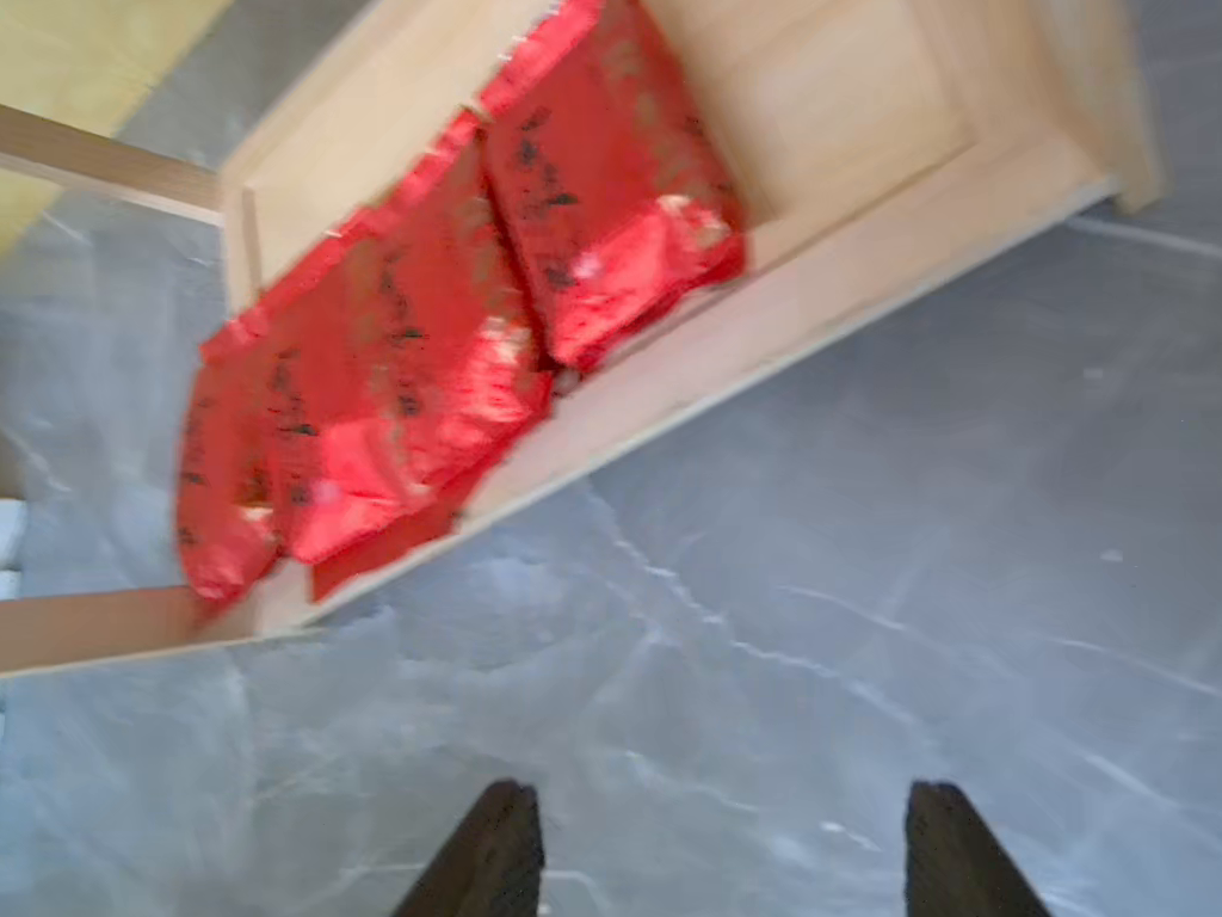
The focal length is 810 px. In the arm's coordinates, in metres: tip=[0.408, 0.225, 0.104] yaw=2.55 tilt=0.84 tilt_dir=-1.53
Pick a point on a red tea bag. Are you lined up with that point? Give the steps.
Red tea bag: at (615, 196)
Spot straight below the gripper: (961, 688)
Gap right in the picture ≈ -0.061 m
Gap up in the picture ≈ 0.104 m
Picture right, in the arm's axes = (cos(yaw), sin(yaw)) = (cos(2.55), sin(2.55)) = (-0.830, 0.558)
Picture up, in the arm's axes = (-sin(yaw), cos(yaw)) = (-0.558, -0.830)
Move = gap right × picture right + gap up × picture up = -0.061 × (-0.830, 0.558) + 0.104 × (-0.558, -0.830) = (-0.007, -0.120) m
Target = tip + move = (0.408, 0.225) + (-0.007, -0.120) = (0.401, 0.105) m
Distance to move = √((-0.007)² + (-0.120)²) = 0.120 m
Lined up (within 0.02 m)? 0.120 ≥ 0.02, so no
